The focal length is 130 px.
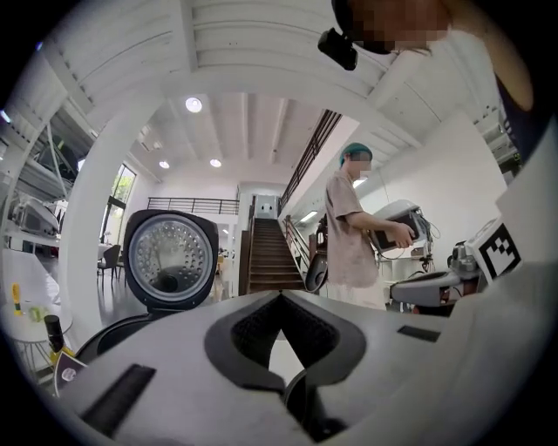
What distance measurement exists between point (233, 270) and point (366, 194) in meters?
3.212

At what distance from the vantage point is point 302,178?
3498 mm

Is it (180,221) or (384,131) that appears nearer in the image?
(180,221)

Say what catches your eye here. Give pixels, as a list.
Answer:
- inner pot [295,397]

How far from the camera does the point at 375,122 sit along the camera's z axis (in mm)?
1108

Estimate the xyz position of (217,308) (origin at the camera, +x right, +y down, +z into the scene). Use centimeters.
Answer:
(-4.0, 5.5, 7.0)

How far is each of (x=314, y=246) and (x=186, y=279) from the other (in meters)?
2.442

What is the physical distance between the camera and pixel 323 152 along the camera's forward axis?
219.0 centimetres

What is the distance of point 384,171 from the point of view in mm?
2132

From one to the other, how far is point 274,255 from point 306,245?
42.34 inches

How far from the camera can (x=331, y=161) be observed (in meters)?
1.995

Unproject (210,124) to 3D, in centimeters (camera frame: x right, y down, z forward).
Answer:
(-253.5, -366.6, 381.7)

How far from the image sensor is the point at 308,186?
2.959 metres

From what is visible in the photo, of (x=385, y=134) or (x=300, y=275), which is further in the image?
(x=300, y=275)

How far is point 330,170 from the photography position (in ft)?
7.338

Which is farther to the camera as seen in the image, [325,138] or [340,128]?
[325,138]

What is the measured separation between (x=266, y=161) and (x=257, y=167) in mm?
576

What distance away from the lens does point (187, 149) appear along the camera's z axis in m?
4.724
